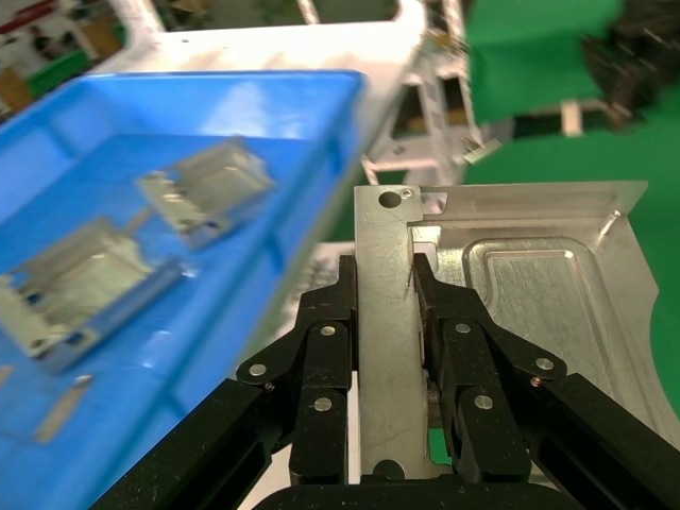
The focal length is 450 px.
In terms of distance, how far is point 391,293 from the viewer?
0.146m

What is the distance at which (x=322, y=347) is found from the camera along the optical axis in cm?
11.2

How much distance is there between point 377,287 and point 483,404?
6.1cm

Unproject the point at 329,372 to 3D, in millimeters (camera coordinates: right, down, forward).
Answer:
(-2, 27, 103)

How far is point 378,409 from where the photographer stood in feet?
0.411

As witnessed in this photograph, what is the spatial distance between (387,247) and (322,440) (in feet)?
0.272

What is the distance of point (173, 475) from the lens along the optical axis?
0.256 feet

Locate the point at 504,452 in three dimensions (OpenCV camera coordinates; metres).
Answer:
(0.029, 0.035, 0.081)

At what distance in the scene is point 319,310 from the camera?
0.128 metres

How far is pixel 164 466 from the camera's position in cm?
8.0

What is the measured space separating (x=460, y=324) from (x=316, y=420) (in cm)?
4.8

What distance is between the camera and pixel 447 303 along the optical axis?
0.129m

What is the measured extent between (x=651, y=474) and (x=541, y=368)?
0.029 m

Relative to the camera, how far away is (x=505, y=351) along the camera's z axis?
0.110 meters

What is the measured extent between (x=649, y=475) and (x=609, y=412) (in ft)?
0.048

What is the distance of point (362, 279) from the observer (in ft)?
0.489

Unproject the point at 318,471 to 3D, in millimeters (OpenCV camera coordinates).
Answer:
(-4, 38, 80)
